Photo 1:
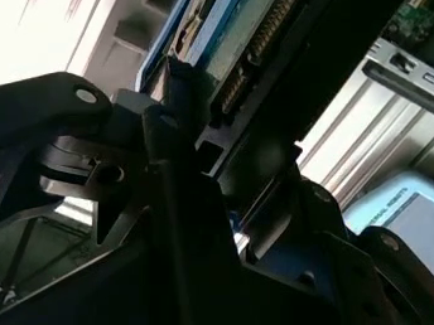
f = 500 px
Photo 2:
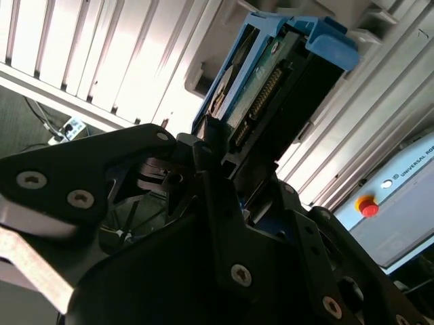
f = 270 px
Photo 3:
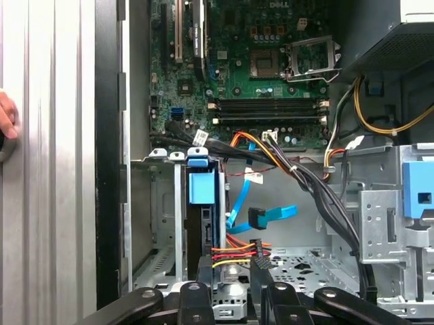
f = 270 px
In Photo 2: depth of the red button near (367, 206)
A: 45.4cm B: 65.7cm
A
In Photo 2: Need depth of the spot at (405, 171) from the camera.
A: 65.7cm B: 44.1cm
B
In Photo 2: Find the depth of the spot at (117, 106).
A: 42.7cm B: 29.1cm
A
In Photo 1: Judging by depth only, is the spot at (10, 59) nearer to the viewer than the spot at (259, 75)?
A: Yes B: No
B
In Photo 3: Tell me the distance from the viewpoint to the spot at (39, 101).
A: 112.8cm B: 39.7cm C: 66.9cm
B
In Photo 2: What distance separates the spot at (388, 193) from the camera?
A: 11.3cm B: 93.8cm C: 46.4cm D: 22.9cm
C
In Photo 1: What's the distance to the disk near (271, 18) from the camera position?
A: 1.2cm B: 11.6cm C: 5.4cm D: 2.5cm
B
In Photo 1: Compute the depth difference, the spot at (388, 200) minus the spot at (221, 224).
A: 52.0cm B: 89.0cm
A
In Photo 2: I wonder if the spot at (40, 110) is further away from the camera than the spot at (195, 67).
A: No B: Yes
B
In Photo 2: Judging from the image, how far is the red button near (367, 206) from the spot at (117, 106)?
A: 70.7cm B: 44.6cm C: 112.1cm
B
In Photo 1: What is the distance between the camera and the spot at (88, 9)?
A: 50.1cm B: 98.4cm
A
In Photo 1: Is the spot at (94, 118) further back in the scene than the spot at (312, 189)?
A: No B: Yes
A
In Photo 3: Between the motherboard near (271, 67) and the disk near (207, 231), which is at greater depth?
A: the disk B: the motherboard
B
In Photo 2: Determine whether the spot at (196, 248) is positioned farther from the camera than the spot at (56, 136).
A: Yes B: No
B
